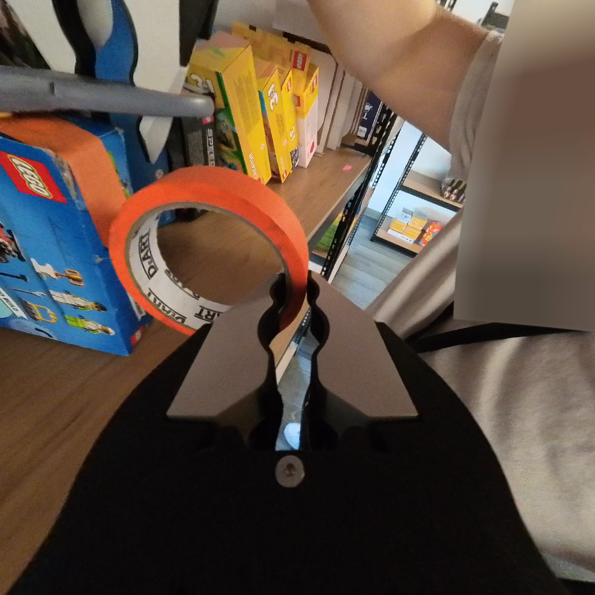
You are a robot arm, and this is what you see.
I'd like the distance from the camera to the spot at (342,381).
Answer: about 73 mm
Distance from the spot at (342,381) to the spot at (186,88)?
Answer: about 364 mm
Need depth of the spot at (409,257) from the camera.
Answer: about 2789 mm
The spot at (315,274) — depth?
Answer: about 128 mm
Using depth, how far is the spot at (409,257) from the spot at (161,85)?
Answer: about 2989 mm
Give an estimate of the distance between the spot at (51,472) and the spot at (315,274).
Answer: about 194 mm
